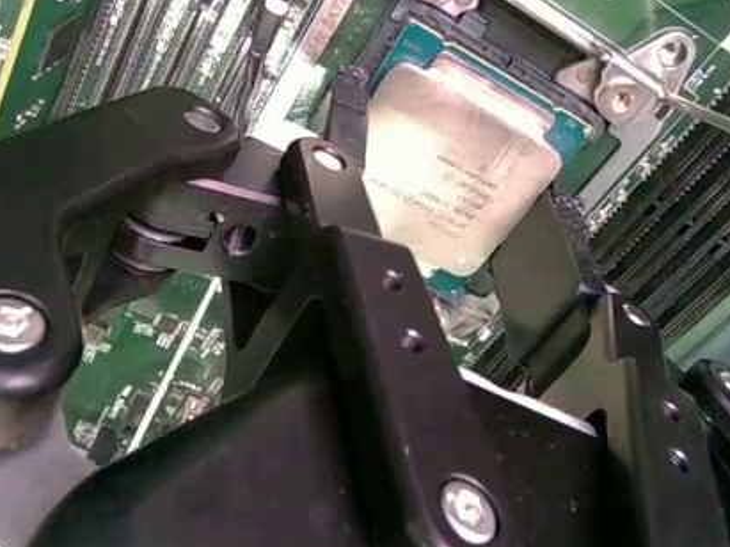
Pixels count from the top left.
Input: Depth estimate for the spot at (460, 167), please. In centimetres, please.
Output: 14.5cm
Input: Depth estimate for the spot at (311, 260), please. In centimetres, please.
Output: 9.3cm
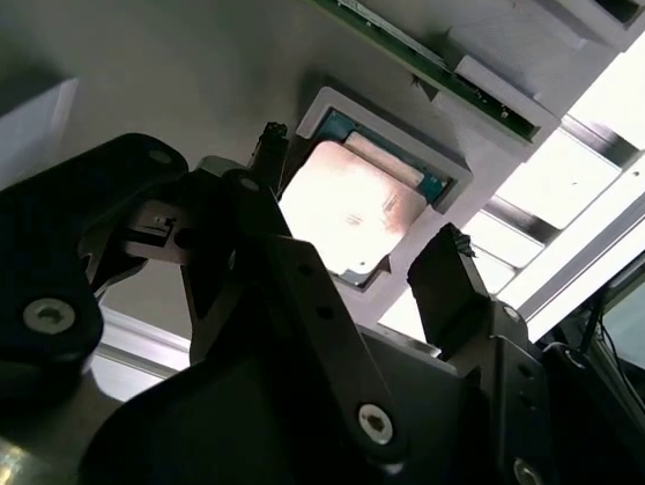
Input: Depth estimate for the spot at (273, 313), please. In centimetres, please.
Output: 8.2cm
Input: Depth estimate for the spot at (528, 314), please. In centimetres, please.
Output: 20.8cm
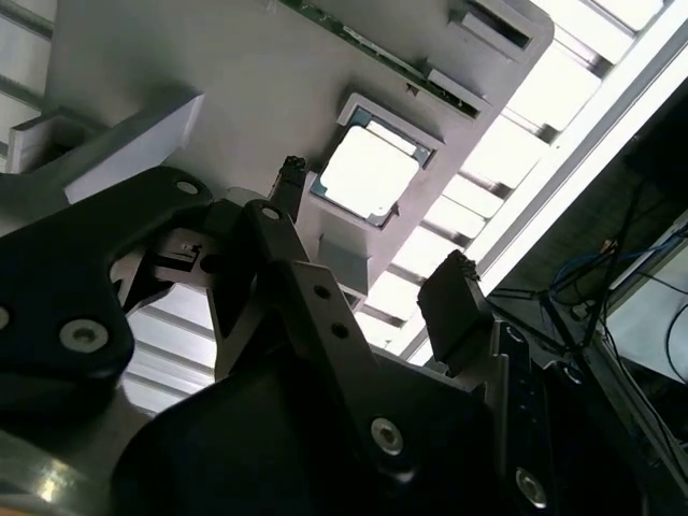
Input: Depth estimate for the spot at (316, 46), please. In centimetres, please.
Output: 21.0cm
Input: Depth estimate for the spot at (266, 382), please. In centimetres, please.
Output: 7.1cm
